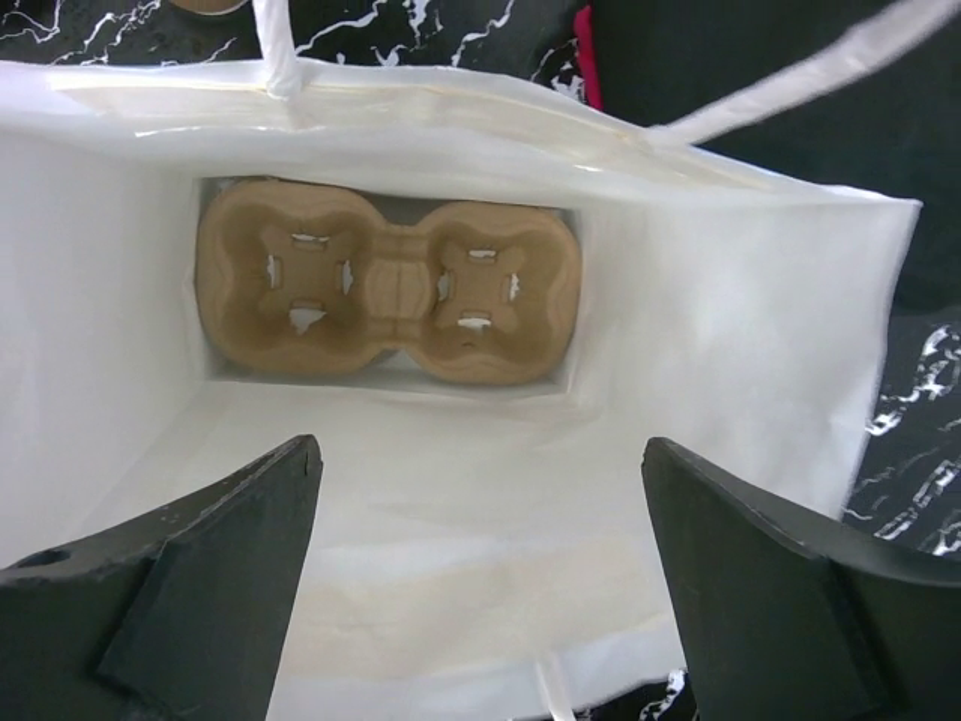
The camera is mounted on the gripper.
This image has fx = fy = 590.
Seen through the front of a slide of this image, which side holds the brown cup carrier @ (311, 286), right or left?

left

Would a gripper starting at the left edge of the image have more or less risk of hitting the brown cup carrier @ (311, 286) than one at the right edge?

more

